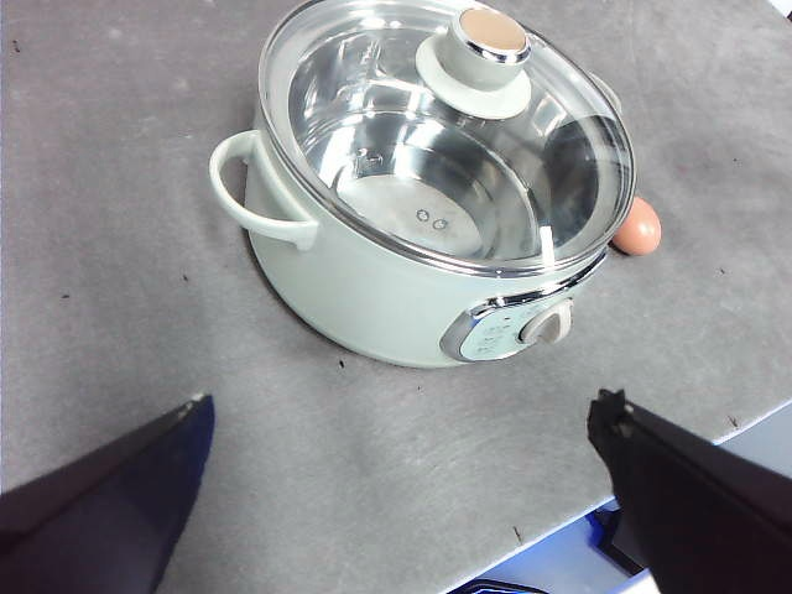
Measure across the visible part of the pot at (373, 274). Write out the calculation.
True span ≈ 21.5 cm
Edges: (258, 81), (587, 279)
Span in pixels = √((587 - 258)² + (279 - 81)²) = 384 px
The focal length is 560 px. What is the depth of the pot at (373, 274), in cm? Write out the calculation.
Distance from the camera = focal length · true span / span in pixels = 560 · 21.5 / 384 = 31.4 cm
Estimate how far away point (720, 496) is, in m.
0.09
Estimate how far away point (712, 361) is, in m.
0.48
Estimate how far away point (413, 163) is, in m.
0.48
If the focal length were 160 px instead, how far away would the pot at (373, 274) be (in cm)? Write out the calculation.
Distance from the camera = focal length · true span / span in pixels = 160 · 21.5 / 384 = 9.0 cm
